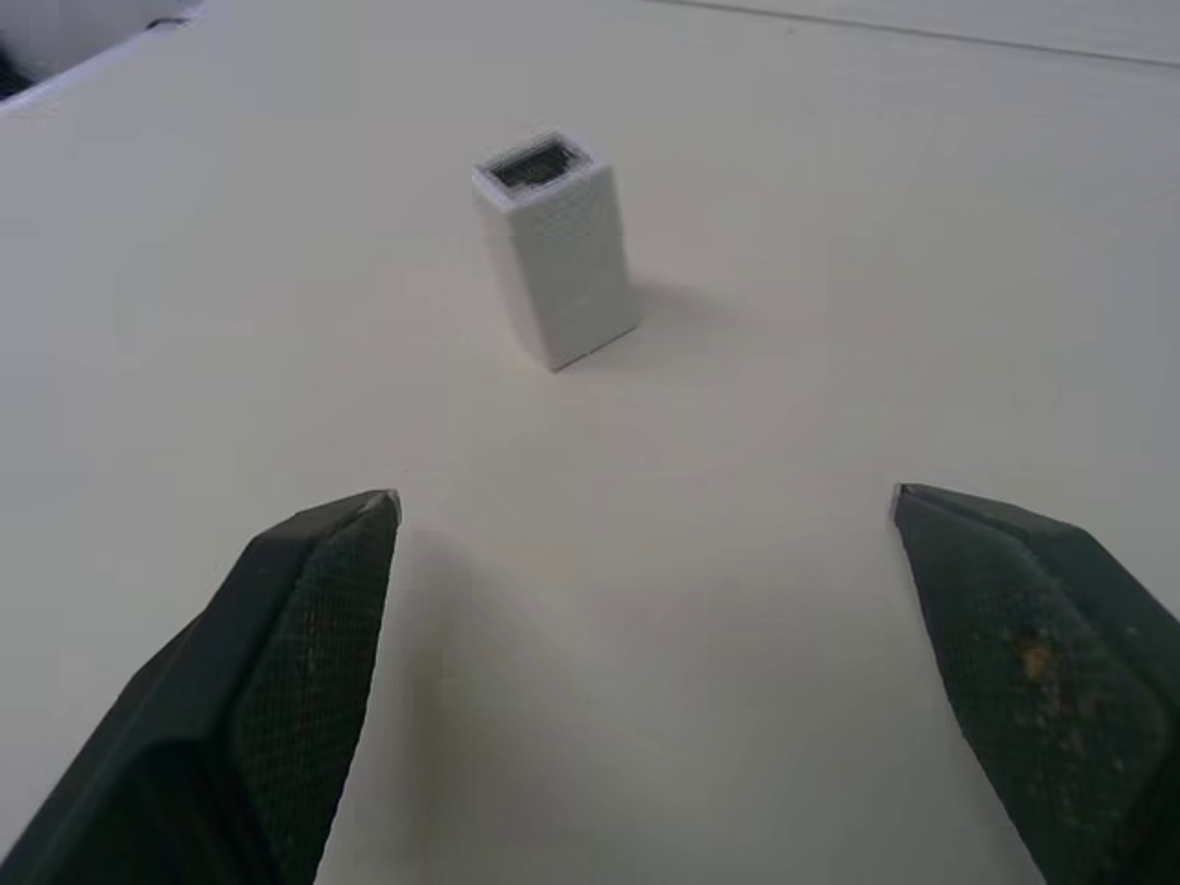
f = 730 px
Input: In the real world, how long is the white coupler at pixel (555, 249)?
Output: approximately 3.7 centimeters
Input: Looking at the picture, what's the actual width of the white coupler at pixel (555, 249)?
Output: approximately 2.2 centimeters
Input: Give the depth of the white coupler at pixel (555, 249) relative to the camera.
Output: approximately 11.6 centimeters
